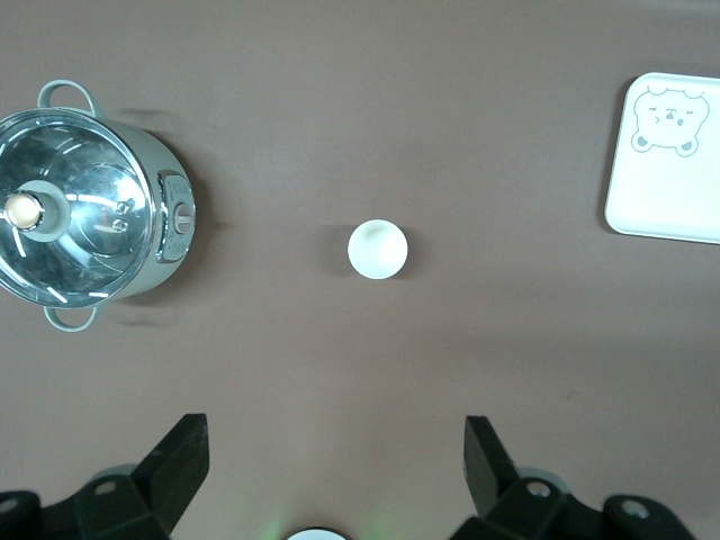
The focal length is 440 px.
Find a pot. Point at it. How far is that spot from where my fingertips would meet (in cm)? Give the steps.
Where the fingertips would meet: pixel (336, 439), depth ≈ 16.4 cm
Pot: pixel (98, 210), depth ≈ 59.4 cm
Forward = object depth - fingertip depth = 59.4 - 16.4 = 43.0 cm
Right of the fingertips ≈ -35.3 cm
Down from the fingertips ≈ -15.0 cm
Distance = sqrt(forward^2 + right^2 + down^2) = sqrt(43.0^2 + (-35.3)^2 + (-15.0)^2) = 57.6 cm
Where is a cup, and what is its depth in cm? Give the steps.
Location: (378, 242)
Opposite edges: (348, 249), (407, 249)
Apparent size = 407 - 348 = 59 px
True size ≈ 7.7 cm
Distance = focal length * true size / apparent size = 440 * 7.7 / 59 = 57.4 cm
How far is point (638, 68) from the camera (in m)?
0.60
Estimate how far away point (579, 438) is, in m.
0.68
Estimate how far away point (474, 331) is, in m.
0.66
